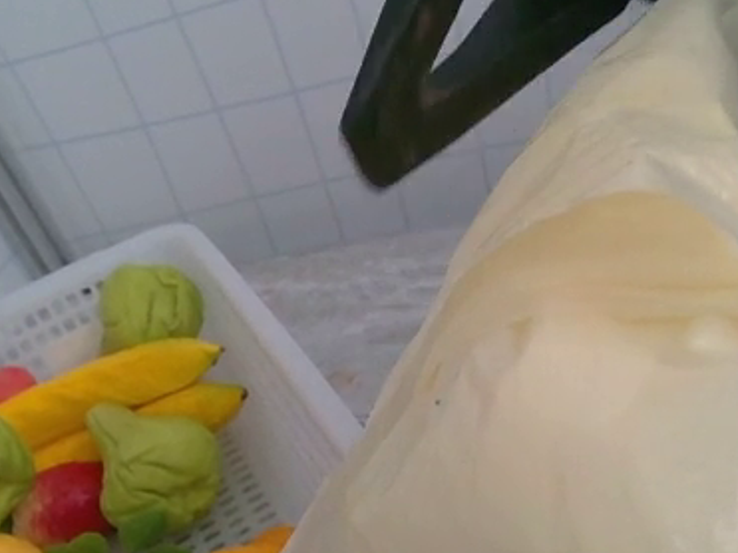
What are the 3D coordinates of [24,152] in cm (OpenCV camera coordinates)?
(-32.2, -11.5, 74.6)

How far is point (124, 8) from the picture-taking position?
0.663 metres

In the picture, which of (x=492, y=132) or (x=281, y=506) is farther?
(x=492, y=132)

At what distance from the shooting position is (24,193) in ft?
2.489

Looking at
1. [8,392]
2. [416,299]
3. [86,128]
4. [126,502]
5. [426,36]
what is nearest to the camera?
[426,36]

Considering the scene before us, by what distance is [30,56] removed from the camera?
0.693m

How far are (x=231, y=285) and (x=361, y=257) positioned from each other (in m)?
0.210

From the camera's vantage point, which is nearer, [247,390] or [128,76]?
[247,390]

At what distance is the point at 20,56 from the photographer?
69.3cm

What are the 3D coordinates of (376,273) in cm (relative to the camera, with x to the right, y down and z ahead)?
(0.7, -0.1, 62.6)

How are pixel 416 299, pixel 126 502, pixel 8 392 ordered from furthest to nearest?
1. pixel 416 299
2. pixel 8 392
3. pixel 126 502

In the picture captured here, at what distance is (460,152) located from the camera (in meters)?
0.705

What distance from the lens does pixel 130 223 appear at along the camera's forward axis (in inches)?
30.78

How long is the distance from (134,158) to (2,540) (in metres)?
0.419

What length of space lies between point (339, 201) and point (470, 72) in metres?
0.614

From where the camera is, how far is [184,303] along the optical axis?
0.500 metres

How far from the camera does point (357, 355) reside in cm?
54.5

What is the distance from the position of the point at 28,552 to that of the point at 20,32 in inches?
18.20

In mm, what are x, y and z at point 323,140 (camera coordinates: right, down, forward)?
(-41, -120, 712)

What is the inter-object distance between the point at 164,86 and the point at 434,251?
0.922ft

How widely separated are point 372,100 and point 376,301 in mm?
482

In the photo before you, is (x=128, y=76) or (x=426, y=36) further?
(x=128, y=76)

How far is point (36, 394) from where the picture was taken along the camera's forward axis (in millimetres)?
477
